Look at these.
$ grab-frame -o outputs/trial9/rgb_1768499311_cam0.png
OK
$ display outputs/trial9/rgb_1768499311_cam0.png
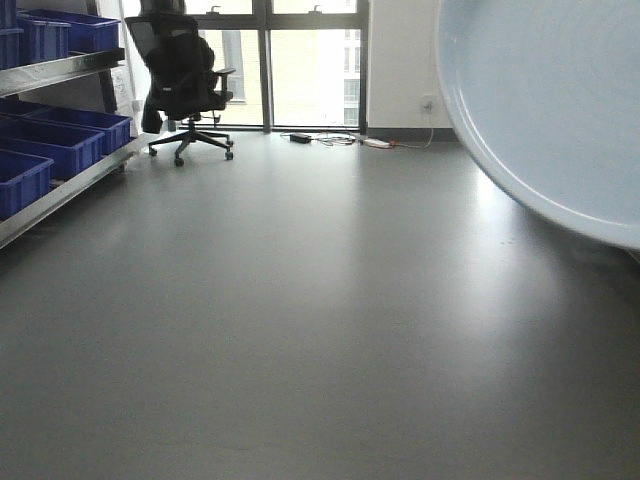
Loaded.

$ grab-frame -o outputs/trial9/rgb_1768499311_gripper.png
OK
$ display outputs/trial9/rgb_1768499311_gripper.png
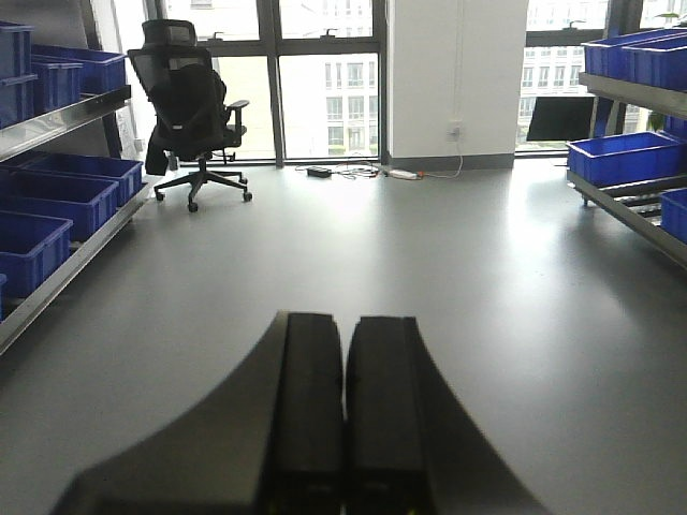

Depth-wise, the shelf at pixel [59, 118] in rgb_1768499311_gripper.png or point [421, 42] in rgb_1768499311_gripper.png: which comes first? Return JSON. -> {"estimate": "shelf at pixel [59, 118] in rgb_1768499311_gripper.png"}
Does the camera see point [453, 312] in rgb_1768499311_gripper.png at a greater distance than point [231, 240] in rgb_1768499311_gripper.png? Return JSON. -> {"estimate": false}
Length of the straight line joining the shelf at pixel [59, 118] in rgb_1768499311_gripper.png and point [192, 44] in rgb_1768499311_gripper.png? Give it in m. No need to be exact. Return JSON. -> {"estimate_m": 1.3}
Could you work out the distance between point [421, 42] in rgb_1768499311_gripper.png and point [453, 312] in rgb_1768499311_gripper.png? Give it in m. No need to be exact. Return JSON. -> {"estimate_m": 2.3}
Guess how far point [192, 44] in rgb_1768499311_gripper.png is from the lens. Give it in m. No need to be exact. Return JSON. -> {"estimate_m": 3.1}
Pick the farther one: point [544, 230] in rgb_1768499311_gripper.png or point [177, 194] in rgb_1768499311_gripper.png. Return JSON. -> {"estimate": "point [177, 194] in rgb_1768499311_gripper.png"}
